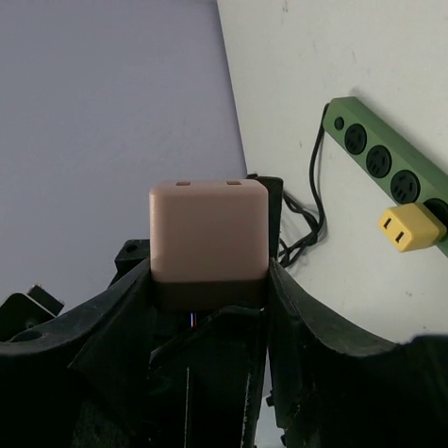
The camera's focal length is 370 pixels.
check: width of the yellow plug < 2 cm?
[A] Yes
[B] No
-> B
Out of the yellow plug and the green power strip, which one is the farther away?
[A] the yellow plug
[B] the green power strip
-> B
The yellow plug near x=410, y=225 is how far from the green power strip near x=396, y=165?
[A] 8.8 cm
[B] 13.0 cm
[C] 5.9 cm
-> A
